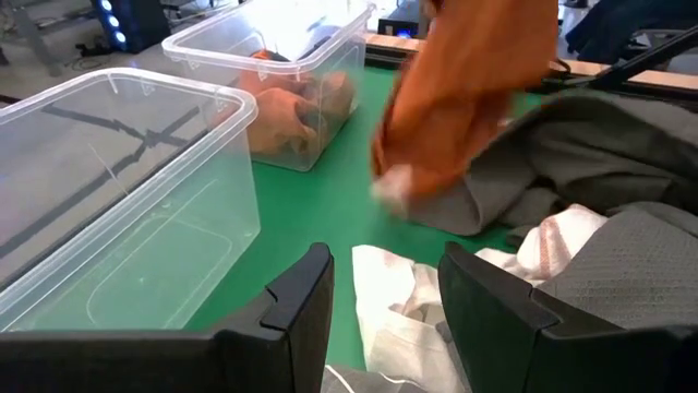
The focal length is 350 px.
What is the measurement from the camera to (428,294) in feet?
0.931

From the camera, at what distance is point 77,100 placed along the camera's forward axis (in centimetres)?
31.8

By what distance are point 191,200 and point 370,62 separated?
1.825 feet

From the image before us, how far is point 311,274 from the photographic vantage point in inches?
3.23

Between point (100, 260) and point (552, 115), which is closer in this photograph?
point (100, 260)

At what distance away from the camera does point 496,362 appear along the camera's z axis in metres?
0.071

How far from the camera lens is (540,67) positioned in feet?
1.003

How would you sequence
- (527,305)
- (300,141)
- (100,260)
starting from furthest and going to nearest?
(300,141), (100,260), (527,305)

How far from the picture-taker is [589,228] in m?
0.238

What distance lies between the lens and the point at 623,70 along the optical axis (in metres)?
0.561

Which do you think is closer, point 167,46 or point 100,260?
point 100,260

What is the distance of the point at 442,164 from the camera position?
0.371m

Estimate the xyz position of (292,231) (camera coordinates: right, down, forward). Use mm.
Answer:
(-67, 36, 397)

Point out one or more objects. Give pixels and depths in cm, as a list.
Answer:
- orange towel (469, 98): 32.4 cm

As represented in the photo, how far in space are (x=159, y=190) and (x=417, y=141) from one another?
0.239 meters

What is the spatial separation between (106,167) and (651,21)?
3.079 m

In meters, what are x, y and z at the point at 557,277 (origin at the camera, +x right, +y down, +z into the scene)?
(0.125, 0.048, 0.214)

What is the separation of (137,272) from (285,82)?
9.20 inches
